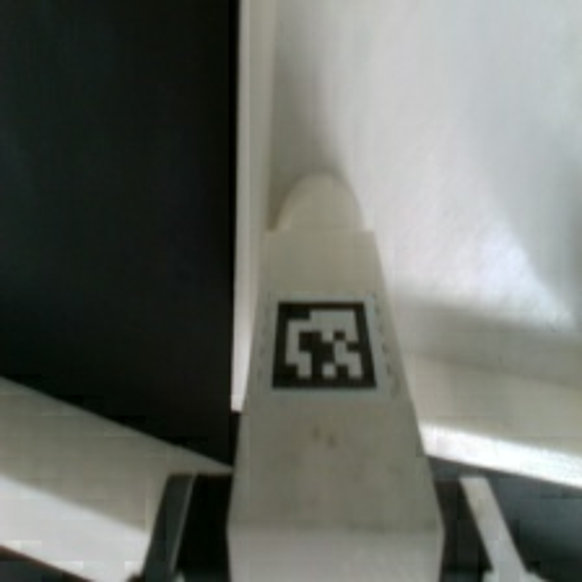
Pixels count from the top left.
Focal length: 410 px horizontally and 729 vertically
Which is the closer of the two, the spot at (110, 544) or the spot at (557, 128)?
The spot at (557, 128).
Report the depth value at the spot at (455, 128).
About 139mm.
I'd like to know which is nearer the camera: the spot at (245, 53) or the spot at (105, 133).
The spot at (245, 53).
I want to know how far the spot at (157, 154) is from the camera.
About 149mm.
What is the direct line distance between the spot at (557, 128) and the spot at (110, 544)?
About 180mm.
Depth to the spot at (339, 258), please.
About 101mm.
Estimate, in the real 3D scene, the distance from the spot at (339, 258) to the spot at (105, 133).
About 97mm.
